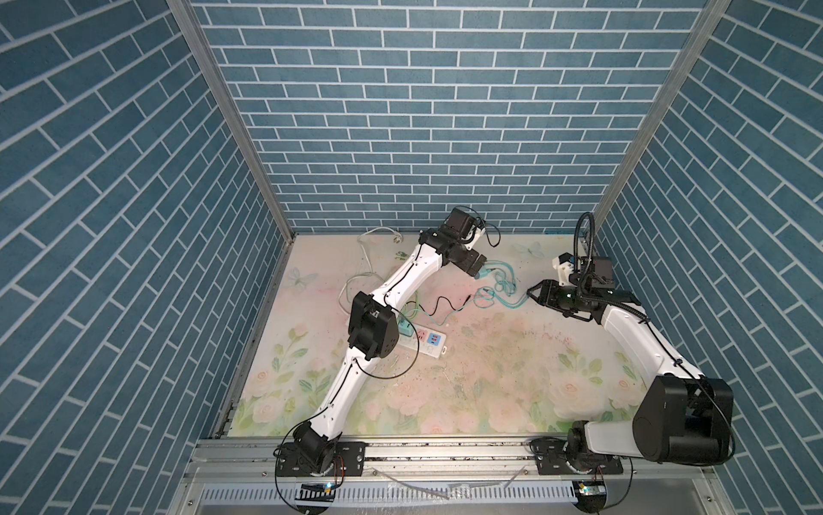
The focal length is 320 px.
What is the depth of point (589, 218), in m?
0.699
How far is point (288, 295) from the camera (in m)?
1.071
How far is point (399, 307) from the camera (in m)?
0.648
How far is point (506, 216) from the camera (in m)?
1.214
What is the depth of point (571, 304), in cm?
73.8
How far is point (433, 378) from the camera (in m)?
0.882
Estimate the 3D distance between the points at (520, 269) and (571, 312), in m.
0.350
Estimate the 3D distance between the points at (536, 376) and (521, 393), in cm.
7.0
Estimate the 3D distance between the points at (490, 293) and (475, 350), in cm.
21.4
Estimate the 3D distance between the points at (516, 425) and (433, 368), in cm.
25.9
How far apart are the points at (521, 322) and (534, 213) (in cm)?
44.4
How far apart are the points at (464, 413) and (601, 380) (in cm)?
39.5
